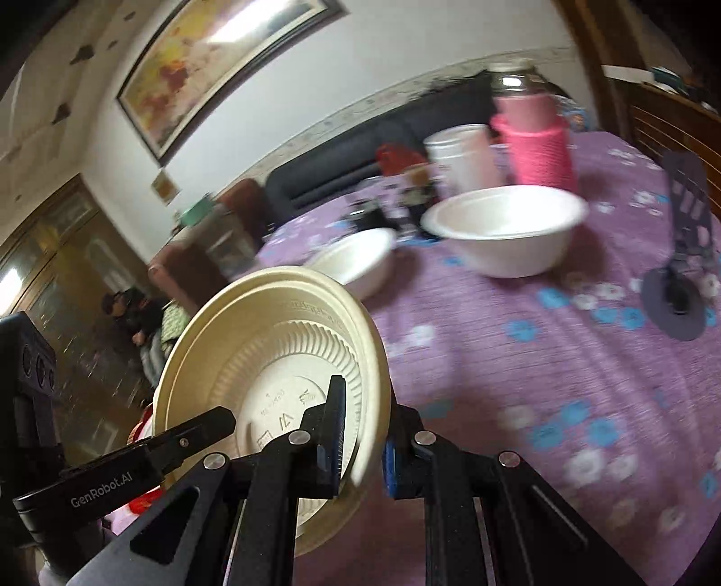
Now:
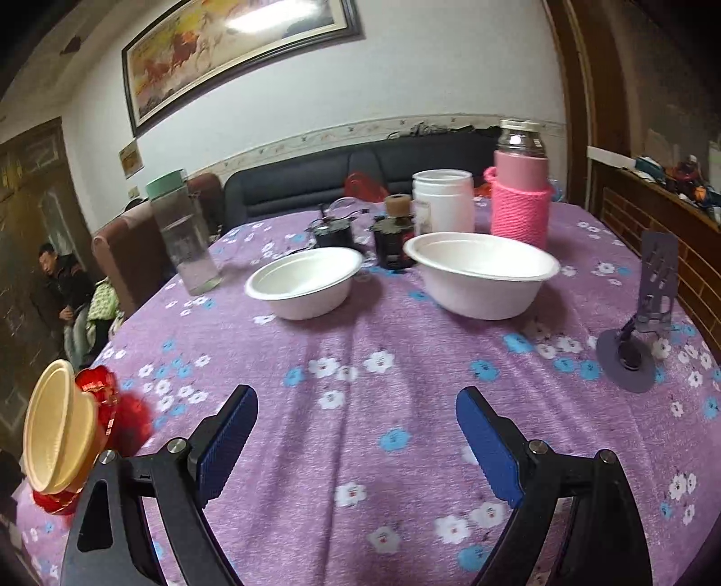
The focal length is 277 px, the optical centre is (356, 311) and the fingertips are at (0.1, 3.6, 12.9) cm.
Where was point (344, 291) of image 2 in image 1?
[381, 272]
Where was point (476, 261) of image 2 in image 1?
[499, 220]
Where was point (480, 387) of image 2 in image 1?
[519, 349]
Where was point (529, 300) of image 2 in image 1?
[557, 251]
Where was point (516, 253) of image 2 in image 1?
[539, 202]
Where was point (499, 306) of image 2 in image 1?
[526, 264]
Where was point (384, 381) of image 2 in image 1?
[427, 353]
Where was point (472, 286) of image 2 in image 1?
[493, 249]
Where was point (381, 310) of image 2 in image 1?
[418, 283]
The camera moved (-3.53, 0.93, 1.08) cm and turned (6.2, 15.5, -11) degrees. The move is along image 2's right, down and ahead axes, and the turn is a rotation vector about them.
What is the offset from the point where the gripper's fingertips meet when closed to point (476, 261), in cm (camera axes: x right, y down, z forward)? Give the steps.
In image 1: (499, 220)
Lens distortion: too large to triangulate
Estimated depth ≈ 29.1 cm
Right of the camera ≈ 13.6 cm
Down from the camera ≈ -5.6 cm
Offset = (right, down, depth) - fingertips = (13.6, -5.6, 29.1) - (0.1, 3.6, 12.9) = (13.5, -9.2, 16.2) cm
Between the fingers? no
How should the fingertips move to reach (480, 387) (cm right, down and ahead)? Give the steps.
In image 1: (519, 349)
Lens distortion: too large to triangulate
Estimated depth ≈ 19.4 cm
Right of the camera ≈ 9.6 cm
Down from the camera ≈ 5.9 cm
Offset = (right, down, depth) - fingertips = (9.6, 5.9, 19.4) - (0.1, 3.6, 12.9) = (9.5, 2.3, 6.5) cm
Between the fingers? no
